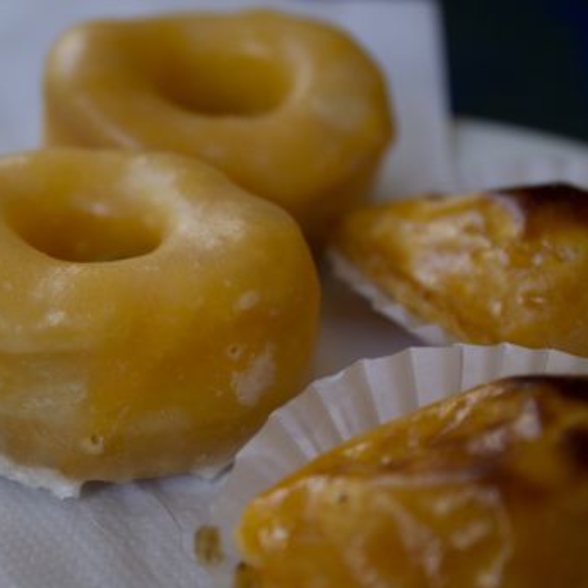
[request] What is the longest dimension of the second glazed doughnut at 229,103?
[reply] 6.4 cm
